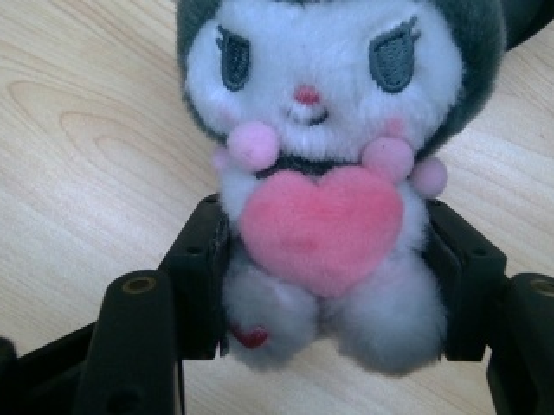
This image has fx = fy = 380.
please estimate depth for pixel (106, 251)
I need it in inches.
7.4
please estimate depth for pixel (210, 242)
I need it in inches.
3.0
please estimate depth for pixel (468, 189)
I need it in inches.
7.2
